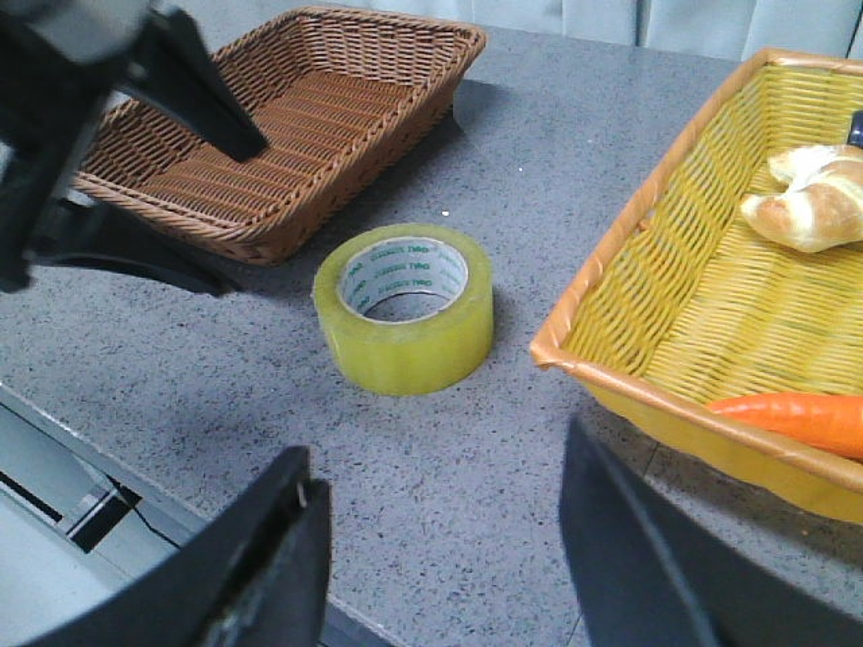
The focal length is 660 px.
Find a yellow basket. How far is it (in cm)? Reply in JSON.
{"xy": [688, 310], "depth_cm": 41.3}
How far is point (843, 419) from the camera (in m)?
0.306
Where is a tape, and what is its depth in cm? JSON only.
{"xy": [421, 353], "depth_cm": 37.8}
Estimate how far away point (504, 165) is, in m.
0.572
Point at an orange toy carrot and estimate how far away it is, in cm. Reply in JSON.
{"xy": [825, 423], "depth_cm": 30.7}
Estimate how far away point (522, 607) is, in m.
0.305
